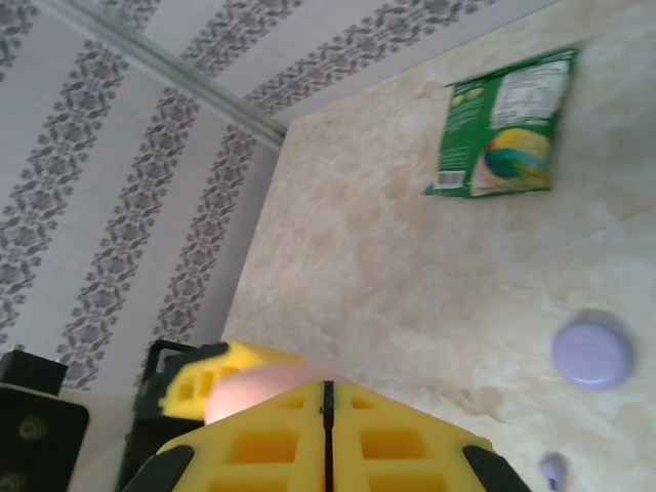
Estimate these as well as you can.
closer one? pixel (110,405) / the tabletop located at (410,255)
pixel (110,405)
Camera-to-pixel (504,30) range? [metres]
around 0.475 m
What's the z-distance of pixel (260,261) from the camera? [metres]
around 0.726 m
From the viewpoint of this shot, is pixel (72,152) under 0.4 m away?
no
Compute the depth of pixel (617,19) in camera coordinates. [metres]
around 0.373 m
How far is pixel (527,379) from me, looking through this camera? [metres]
around 0.324 m
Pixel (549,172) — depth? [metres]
around 0.372 m
